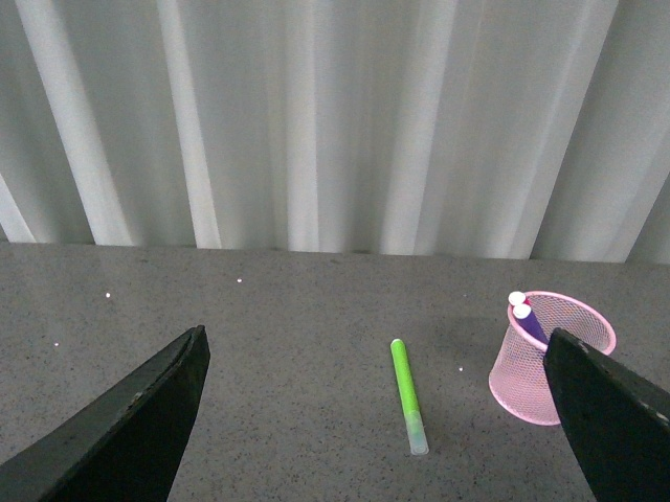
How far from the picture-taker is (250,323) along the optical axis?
50.5 cm

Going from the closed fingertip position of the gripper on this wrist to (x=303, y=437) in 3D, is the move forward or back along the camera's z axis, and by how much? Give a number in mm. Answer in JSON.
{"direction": "forward", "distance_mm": 276}

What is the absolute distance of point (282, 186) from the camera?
637 mm

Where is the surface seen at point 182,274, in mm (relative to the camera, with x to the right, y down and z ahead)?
(-215, 25, 589)

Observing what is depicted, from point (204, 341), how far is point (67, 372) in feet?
1.389

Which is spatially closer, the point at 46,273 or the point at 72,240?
the point at 46,273

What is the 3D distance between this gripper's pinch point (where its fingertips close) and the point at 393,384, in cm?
35.5

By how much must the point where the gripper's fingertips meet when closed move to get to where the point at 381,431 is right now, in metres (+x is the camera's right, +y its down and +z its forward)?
(0.034, 0.140, 0.284)

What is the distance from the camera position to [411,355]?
472 mm

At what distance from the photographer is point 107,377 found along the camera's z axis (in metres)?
0.427

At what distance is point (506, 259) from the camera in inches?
26.14

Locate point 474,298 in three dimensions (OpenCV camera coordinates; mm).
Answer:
(190, 57, 569)

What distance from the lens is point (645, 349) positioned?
1.632ft

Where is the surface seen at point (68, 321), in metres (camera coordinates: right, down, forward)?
(-0.319, 0.077, 0.496)

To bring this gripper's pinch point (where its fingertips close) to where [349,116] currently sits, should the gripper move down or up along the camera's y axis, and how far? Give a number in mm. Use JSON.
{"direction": "up", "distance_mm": 207}

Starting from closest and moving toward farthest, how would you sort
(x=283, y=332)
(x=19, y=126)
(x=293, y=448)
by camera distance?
(x=293, y=448), (x=283, y=332), (x=19, y=126)

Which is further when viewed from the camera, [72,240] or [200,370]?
[72,240]

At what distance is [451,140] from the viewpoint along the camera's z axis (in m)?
0.561

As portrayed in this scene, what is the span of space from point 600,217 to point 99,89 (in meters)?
0.727

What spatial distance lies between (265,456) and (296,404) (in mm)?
61

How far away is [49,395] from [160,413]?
1.389 feet

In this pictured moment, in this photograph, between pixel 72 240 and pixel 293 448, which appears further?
pixel 72 240

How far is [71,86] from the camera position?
51.0 centimetres

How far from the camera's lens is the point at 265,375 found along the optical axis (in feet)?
1.436

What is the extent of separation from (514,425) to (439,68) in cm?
40.2

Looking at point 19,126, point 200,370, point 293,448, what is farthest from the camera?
point 19,126

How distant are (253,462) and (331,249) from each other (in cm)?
35.7
